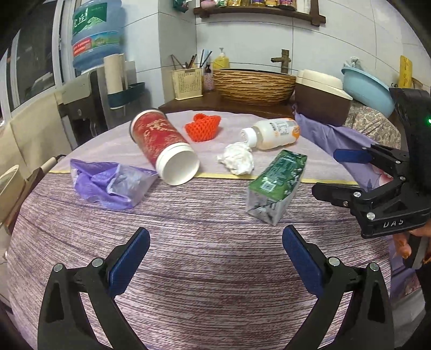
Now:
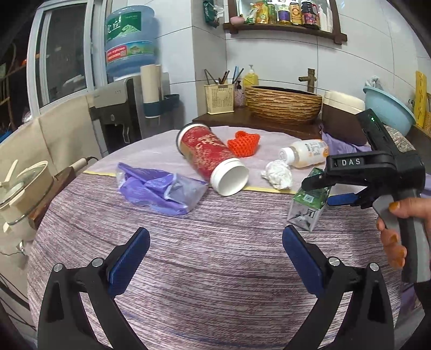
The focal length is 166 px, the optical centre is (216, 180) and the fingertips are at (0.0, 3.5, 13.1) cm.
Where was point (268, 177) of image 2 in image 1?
[224, 161]
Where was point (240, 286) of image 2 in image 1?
[185, 289]
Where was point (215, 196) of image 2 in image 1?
[165, 186]
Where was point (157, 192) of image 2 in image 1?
[102, 186]
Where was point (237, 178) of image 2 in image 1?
[186, 165]
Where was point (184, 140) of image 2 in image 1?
[135, 128]
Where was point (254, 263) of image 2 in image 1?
[201, 263]
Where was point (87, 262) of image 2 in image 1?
[48, 264]
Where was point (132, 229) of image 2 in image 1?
[84, 227]
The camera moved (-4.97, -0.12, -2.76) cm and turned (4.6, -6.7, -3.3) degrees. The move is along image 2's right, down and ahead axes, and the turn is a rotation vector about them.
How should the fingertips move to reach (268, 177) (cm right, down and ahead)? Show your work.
Same point in image 1: (224, 161)
Lens distortion: too large to triangulate
Depth ≈ 28.8 cm
Right of the camera ≈ 9.5 cm
Down from the camera ≈ -0.7 cm
Offset = (right, down, depth) - fingertips = (9.5, -0.7, 28.8) - (0.0, 3.5, 13.1) = (9.5, -4.2, 15.7) cm
If I closed now, would that point be between the fingertips? no
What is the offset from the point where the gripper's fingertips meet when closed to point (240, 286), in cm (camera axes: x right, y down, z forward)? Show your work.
Same point in image 1: (185, 289)
Lens distortion: too large to triangulate
Depth ≈ 15.7 cm
Right of the camera ≈ 2.8 cm
Down from the camera ≈ 11.8 cm
Offset = (right, down, depth) - fingertips = (2.8, 11.8, 15.7) - (0.0, 3.5, 13.1) = (2.8, 8.3, 2.6) cm
If I closed now, would that point be between the fingertips? no
